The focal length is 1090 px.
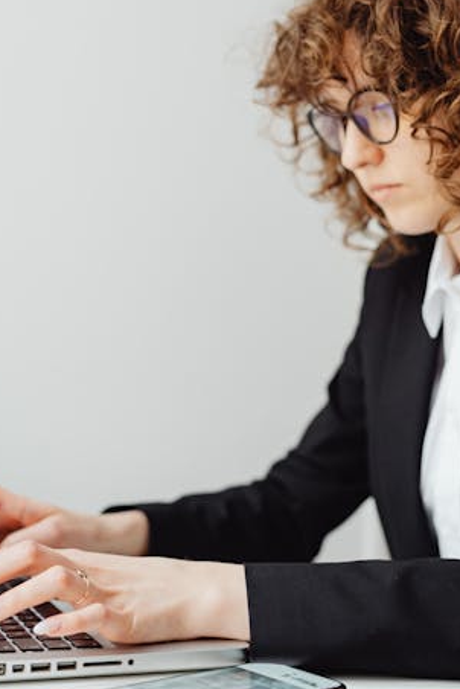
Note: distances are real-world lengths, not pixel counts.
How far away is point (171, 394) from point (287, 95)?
2.24 feet

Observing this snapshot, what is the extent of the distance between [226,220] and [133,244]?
0.18 metres

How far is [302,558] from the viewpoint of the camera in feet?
4.66

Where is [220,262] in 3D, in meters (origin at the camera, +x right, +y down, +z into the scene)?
(-0.02, -0.14, 1.94)

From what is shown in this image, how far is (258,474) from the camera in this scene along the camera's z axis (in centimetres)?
198

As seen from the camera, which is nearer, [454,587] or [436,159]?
[454,587]

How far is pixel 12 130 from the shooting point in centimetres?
177

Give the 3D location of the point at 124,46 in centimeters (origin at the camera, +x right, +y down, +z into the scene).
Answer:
(-18, -51, 185)

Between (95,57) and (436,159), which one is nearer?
(436,159)

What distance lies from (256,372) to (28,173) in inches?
21.3

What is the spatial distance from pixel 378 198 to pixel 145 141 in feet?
2.33

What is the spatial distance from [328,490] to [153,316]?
550 mm

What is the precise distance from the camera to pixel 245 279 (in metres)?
1.96

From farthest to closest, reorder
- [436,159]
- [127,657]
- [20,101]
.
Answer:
[20,101]
[436,159]
[127,657]

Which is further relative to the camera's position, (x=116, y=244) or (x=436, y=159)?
(x=116, y=244)

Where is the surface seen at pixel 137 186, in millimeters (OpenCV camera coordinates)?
(-158, -271, 1867)

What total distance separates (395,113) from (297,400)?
871 mm

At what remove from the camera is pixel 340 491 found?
1.48m

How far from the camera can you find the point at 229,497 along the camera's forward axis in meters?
1.37

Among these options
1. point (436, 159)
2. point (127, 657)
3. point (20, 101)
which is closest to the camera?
point (127, 657)

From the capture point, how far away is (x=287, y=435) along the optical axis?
200cm

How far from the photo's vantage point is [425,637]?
0.83 m

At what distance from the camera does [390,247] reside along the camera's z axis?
1.48 meters
